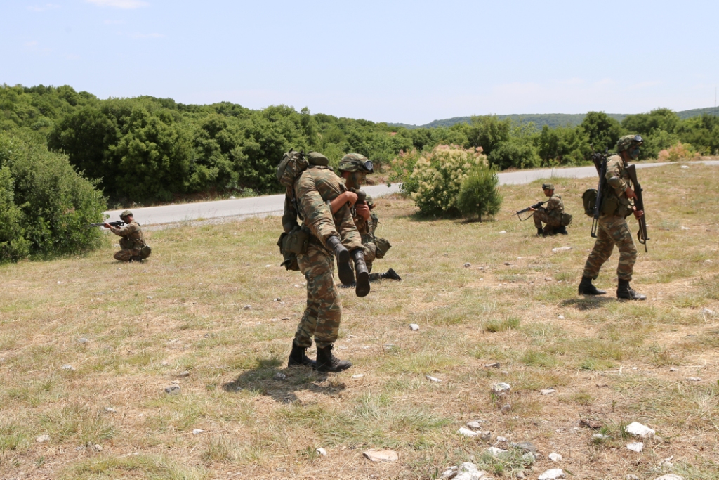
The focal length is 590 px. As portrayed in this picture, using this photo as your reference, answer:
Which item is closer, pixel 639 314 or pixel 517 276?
pixel 639 314

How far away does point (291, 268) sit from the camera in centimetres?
524

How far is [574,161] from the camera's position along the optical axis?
34531mm

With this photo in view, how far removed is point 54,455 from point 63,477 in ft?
1.20

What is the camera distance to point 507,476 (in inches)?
129

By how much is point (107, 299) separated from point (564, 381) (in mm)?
6450

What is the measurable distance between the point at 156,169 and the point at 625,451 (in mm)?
24758

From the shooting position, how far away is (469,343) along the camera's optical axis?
576cm

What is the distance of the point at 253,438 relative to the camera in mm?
3830

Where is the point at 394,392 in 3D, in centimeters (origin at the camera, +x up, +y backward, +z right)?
(-117, -455, 27)

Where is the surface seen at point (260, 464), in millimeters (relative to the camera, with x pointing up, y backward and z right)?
(-1332, -3525, -591)

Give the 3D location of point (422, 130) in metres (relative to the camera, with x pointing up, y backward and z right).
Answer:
(7.61, -41.22, 4.37)

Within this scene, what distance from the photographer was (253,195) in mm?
27844

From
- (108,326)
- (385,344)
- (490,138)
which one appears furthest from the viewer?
(490,138)

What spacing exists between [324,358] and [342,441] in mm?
1361

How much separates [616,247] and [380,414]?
7.68 m

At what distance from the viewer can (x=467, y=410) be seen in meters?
4.16

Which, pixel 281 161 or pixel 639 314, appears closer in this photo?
pixel 281 161

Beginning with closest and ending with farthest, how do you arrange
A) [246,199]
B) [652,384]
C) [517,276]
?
[652,384], [517,276], [246,199]

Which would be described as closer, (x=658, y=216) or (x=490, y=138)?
(x=658, y=216)

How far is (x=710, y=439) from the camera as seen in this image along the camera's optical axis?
348 centimetres

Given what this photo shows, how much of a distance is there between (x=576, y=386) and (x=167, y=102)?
141 ft

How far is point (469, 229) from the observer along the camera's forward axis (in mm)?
14289
